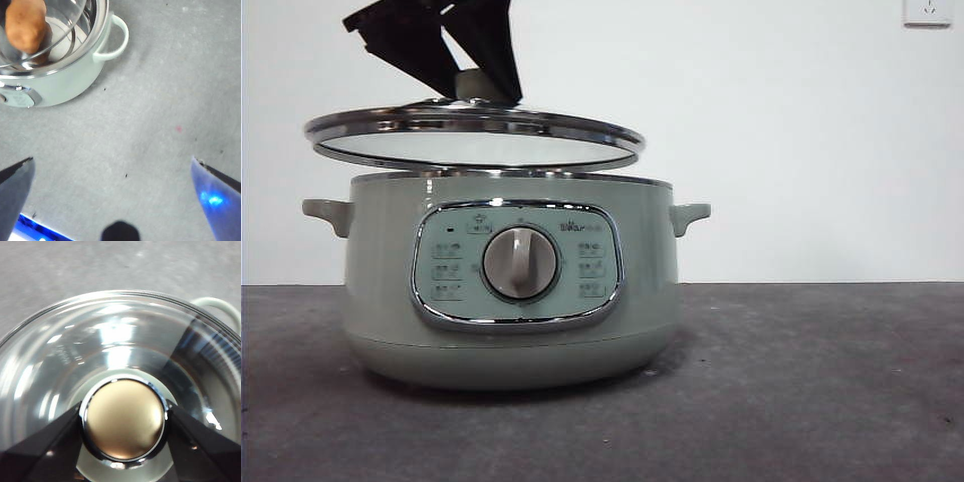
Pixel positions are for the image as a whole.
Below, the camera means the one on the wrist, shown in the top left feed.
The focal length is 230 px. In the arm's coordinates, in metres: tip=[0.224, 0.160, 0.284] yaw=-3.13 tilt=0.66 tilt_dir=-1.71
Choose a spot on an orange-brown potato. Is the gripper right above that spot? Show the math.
Orange-brown potato: at (26, 22)
Spot straight below the gripper: (96, 177)
Offset right in the picture ≈ -0.115 m
Offset up in the picture ≈ 0.210 m
Picture right, in the arm's axes = (cos(yaw), sin(yaw)) = (cos(-3.13), sin(-3.13)) = (-1.000, -0.012)
Picture up, in the arm's axes = (-sin(yaw), cos(yaw)) = (0.012, -1.000)
Move = offset right × picture right + offset up × picture up = -0.115 × (-1.000, -0.012) + 0.210 × (0.012, -1.000) = (0.118, -0.209) m
Target = tip + move = (0.224, 0.160) + (0.118, -0.209) = (0.342, -0.049) m
Length of the move = √(0.118² + (-0.209)²) = 0.240 m
Lined up (within 0.02 m)? 0.240 ≥ 0.02, so no
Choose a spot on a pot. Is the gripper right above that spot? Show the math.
Pot: at (60, 85)
Spot straight below the gripper: (96, 177)
Offset right in the picture ≈ -0.062 m
Offset up in the picture ≈ 0.125 m
Picture right, in the arm's axes = (cos(yaw), sin(yaw)) = (cos(-3.13), sin(-3.13)) = (-1.000, -0.012)
Picture up, in the arm's axes = (-sin(yaw), cos(yaw)) = (0.012, -1.000)
Move = offset right × picture right + offset up × picture up = -0.062 × (-1.000, -0.012) + 0.125 × (0.012, -1.000) = (0.064, -0.124) m
Target = tip + move = (0.224, 0.160) + (0.064, -0.124) = (0.288, 0.036) m
Length of the move = √(0.064² + (-0.124)²) = 0.140 m
Lined up (within 0.02 m)? 0.140 ≥ 0.02, so no
